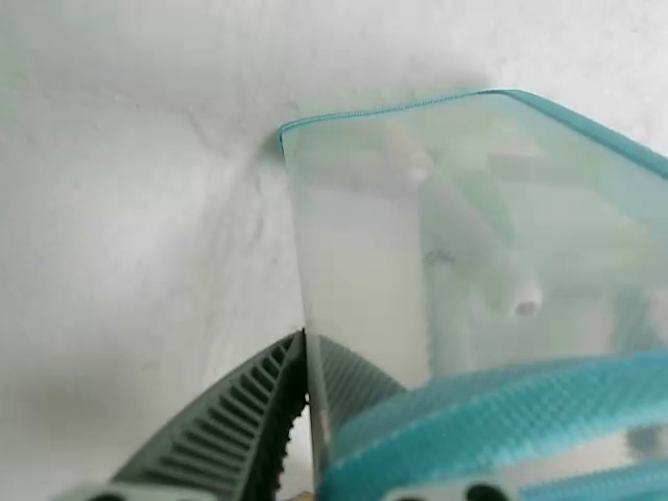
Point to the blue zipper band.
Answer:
[501,419]

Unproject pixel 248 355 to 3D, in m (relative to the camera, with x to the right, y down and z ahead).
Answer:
(-0.049, 0.059, 0.270)

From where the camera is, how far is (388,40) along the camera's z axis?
23.7 centimetres

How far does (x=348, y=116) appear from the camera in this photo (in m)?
0.24

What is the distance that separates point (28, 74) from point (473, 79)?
0.748 ft

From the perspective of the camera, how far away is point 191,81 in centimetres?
24.2

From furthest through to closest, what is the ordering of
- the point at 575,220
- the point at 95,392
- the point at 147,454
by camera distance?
the point at 95,392 > the point at 575,220 > the point at 147,454

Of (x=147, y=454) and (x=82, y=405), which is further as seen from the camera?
(x=82, y=405)

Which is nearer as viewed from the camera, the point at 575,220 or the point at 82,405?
the point at 575,220

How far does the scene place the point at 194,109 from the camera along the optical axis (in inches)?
9.63

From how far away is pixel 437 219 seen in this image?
222mm

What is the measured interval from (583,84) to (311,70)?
0.454 ft

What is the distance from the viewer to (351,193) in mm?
226

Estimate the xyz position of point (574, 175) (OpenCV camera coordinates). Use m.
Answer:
(0.113, -0.036, 0.223)

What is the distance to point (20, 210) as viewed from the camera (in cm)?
25.6

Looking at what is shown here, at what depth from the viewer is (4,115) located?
9.71 inches

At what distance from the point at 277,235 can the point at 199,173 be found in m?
0.05

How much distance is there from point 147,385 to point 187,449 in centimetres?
20.9
